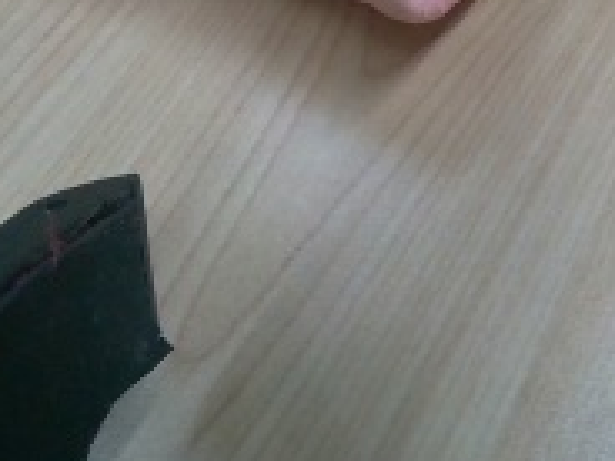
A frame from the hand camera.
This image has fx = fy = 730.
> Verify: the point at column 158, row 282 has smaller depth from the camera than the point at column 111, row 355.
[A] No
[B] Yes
A
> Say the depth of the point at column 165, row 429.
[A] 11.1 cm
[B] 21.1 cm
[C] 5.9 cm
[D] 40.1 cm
A
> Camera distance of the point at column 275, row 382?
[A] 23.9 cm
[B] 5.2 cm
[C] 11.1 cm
C
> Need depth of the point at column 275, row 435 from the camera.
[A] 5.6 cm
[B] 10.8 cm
B
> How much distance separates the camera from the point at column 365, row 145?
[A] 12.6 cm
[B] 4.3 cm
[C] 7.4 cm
A
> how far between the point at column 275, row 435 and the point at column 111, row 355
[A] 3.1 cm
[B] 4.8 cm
A
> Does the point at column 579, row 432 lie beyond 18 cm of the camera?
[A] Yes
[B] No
B
